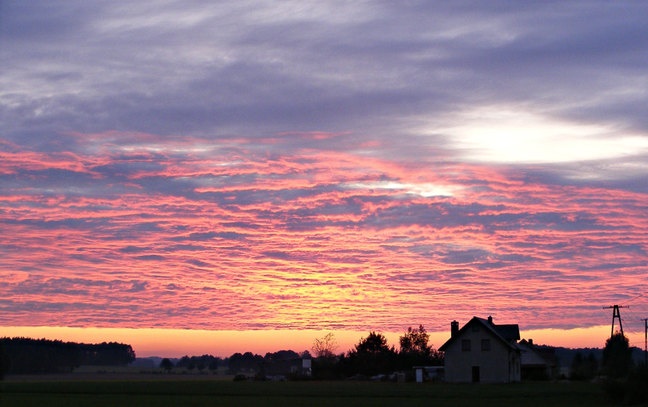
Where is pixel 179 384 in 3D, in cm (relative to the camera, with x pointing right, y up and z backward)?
(-1560, -1951, -6850)

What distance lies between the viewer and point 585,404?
3200cm

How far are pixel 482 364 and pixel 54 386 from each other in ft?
148

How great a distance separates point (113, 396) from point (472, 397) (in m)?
22.4

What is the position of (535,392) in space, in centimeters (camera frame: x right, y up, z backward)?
(1486, -1322, -4444)

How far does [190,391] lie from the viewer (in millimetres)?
48062

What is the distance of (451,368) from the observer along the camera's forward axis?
239 feet

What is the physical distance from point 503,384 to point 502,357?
19.7 ft

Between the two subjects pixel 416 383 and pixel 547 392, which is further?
pixel 416 383

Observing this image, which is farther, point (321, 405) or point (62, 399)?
point (62, 399)

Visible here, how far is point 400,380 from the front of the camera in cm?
7225

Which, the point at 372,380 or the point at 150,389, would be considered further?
the point at 372,380

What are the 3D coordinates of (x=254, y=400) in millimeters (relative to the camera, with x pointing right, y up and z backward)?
(-3917, -11073, -35688)

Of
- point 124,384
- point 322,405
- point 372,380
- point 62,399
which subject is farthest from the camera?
point 372,380

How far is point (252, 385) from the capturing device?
202ft

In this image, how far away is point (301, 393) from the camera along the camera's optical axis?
43.2 meters

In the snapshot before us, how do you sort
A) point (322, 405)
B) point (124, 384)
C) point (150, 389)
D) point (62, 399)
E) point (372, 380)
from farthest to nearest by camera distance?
1. point (372, 380)
2. point (124, 384)
3. point (150, 389)
4. point (62, 399)
5. point (322, 405)

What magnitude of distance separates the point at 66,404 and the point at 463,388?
3352cm

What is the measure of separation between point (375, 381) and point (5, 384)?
133ft

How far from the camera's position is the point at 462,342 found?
2881 inches

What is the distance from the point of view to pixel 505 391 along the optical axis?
46.5 metres

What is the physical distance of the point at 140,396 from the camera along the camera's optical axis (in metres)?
40.2

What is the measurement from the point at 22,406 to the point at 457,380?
52.4 m
